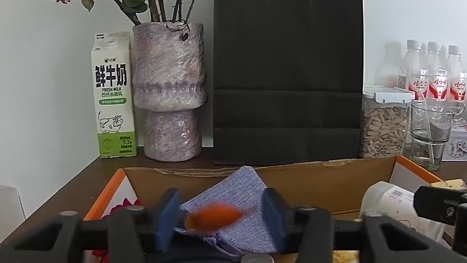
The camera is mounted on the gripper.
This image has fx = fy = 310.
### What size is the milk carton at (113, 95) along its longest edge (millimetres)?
236

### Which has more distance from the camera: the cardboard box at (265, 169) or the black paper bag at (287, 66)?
black paper bag

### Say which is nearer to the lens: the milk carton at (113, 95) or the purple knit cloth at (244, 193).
purple knit cloth

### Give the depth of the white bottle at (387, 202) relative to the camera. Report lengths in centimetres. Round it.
24

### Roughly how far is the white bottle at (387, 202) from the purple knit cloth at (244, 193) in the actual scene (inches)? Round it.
6

